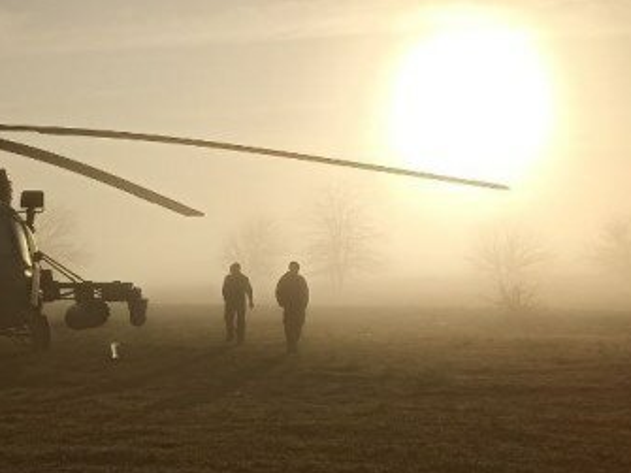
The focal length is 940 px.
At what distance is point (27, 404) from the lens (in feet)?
44.8

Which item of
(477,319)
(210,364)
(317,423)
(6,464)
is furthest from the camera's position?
(477,319)

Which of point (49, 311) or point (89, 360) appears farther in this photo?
point (49, 311)

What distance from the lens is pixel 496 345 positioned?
26494mm

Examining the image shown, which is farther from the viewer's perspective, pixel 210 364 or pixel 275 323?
pixel 275 323

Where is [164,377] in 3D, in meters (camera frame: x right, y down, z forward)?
(-2.83, 2.65, 17.41)

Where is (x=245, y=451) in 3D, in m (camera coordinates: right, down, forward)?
(-0.79, 2.40, 10.49)

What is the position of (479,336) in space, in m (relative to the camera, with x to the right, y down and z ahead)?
(5.08, 3.19, 31.11)

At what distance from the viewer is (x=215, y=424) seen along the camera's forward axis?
1227cm

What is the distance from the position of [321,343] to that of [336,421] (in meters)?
13.7

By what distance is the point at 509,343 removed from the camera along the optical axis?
2728cm

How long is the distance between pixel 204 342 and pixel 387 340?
235 inches

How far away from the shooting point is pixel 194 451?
34.2 ft

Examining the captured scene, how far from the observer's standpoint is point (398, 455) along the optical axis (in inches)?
417

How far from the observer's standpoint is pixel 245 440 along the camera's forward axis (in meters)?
11.2

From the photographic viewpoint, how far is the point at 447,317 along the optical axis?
4885 centimetres

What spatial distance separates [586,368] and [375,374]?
4.67 m

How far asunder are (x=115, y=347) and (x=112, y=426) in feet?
31.9

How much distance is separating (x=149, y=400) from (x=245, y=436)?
3462 mm

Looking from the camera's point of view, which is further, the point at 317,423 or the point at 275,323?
the point at 275,323

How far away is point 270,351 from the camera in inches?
911

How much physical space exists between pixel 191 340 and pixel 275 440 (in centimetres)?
1560

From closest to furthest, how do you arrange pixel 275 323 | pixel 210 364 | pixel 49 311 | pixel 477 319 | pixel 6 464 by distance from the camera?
1. pixel 6 464
2. pixel 210 364
3. pixel 275 323
4. pixel 477 319
5. pixel 49 311
